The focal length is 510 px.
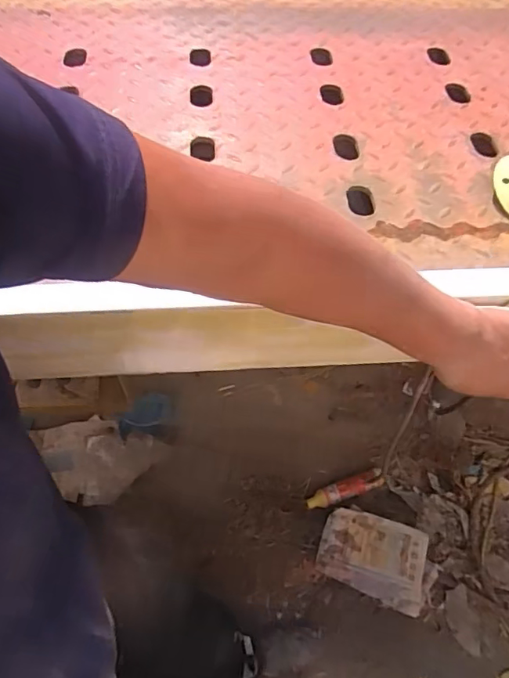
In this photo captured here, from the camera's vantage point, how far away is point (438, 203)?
0.651 meters

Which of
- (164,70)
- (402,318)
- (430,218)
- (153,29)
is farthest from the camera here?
(153,29)

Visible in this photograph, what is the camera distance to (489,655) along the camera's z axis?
1212mm

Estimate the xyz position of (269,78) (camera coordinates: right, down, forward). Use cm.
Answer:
(2.4, -41.0, 80.3)

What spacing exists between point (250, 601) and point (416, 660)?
0.416 metres

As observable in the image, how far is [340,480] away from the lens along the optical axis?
146.5cm

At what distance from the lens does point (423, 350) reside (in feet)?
1.505

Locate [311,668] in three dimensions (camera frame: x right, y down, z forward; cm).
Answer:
(13.5, 78.0, 120.9)

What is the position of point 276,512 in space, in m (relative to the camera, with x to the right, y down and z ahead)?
(0.061, 0.492, 1.447)

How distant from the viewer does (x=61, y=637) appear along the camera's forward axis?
31.8 centimetres

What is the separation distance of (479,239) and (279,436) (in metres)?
1.116

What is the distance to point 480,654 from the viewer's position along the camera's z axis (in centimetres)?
121.5

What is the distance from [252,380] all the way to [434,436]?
0.619 metres

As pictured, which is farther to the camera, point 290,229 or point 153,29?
point 153,29

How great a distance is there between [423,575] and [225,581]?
500 mm

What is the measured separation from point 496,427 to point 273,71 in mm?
1257

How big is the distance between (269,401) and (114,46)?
115.1cm

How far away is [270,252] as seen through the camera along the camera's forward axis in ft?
1.128

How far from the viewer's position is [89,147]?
0.254m

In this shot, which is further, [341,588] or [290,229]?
[341,588]

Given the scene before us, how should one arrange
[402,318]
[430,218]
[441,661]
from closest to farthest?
[402,318]
[430,218]
[441,661]

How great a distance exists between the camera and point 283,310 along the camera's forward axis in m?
0.403
